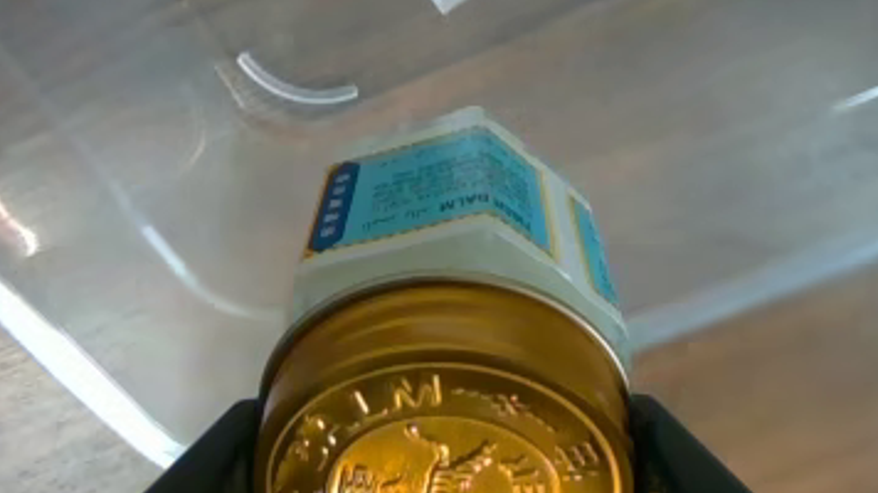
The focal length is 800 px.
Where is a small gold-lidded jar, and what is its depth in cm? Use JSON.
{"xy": [442, 462], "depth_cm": 7.8}
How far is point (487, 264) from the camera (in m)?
0.086
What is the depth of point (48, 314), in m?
0.240
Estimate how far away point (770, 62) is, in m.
0.220
